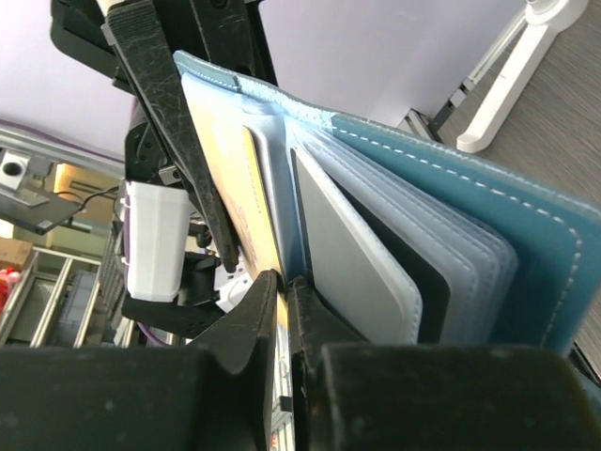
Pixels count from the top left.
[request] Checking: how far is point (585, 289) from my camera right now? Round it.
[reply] 7 cm
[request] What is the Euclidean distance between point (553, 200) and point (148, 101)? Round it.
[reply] 16 cm
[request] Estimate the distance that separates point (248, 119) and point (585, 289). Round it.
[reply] 9 cm
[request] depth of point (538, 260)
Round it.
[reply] 7 cm
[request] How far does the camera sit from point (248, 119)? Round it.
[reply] 11 cm
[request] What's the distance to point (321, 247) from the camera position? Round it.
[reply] 11 cm
